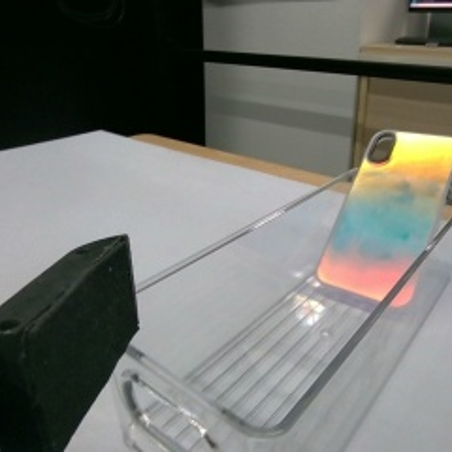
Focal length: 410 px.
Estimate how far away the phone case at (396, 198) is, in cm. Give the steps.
True size ≈ 13.7 cm
Edges: (358, 293), (423, 135)
Apparent size = √((423 - 358)² + (293 - 135)²) = 171 px
Distance = focal length × true size / apparent size = 410 × 13.7 / 171 = 32.8 cm
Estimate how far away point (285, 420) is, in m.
0.12
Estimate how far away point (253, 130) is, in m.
1.81
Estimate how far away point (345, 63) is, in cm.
116.7
